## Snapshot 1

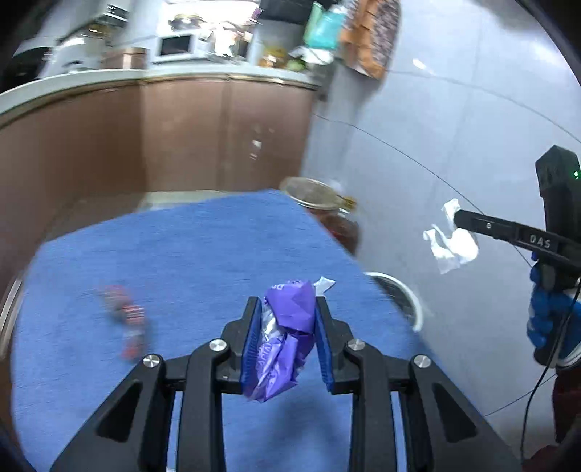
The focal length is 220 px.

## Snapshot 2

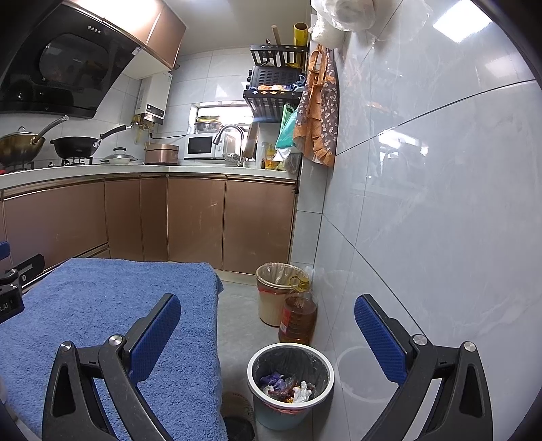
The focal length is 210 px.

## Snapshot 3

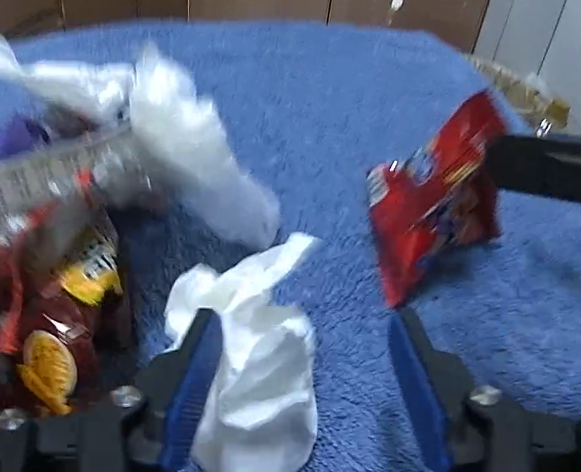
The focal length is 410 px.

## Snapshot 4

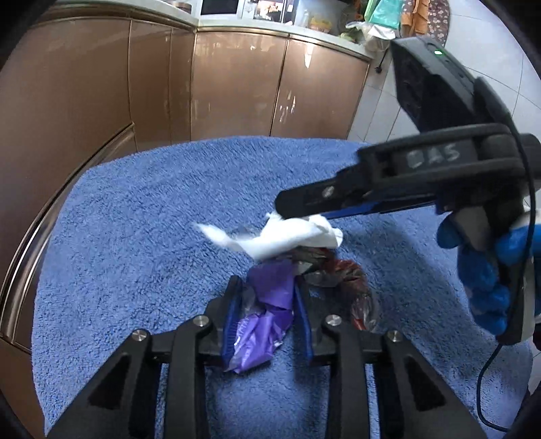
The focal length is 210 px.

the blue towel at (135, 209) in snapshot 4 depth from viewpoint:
143 millimetres.
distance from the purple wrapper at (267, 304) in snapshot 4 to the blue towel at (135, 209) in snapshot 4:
126 millimetres.
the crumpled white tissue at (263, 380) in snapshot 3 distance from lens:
119 millimetres.
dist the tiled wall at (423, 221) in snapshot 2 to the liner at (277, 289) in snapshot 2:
779 millimetres.
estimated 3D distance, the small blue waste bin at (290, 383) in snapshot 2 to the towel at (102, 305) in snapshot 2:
584 millimetres.
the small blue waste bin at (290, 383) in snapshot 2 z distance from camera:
541 millimetres.
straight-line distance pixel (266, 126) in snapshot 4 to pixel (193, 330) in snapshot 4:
1114 millimetres.
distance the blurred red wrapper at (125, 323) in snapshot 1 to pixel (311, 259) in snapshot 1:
278 millimetres.
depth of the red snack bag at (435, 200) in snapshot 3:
158 millimetres.
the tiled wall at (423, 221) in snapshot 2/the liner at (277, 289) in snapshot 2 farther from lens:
The liner.
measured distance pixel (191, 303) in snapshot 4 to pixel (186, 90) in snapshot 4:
1003 millimetres.
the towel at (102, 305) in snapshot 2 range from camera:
352 millimetres.
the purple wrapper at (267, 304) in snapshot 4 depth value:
100 millimetres.
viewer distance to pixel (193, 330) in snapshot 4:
67 millimetres.
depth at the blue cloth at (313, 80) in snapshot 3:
328 millimetres.
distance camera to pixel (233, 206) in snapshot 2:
1315 millimetres.
